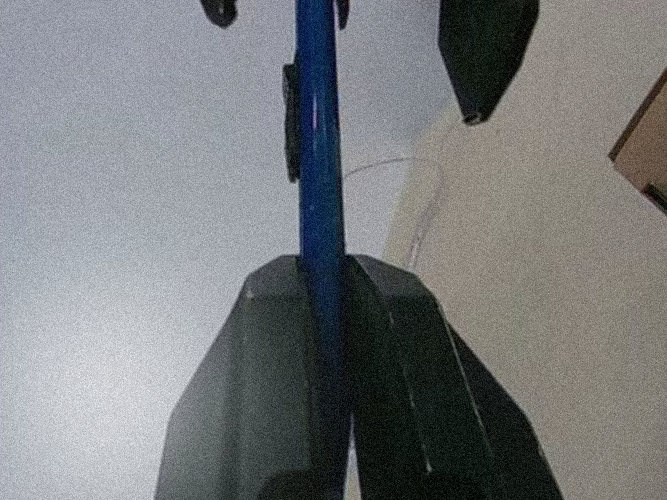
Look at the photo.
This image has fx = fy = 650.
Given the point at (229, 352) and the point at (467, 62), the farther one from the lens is the point at (467, 62).
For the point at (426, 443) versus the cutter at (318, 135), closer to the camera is the point at (426, 443).
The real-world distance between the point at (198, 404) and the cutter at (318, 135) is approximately 4.7 centimetres.
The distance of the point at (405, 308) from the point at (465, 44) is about 10.3 centimetres.
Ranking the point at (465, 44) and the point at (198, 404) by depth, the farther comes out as the point at (465, 44).
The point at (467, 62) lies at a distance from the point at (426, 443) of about 12.0 centimetres.
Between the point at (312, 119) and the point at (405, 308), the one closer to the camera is the point at (405, 308).
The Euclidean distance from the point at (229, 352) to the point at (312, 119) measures 4.3 centimetres.
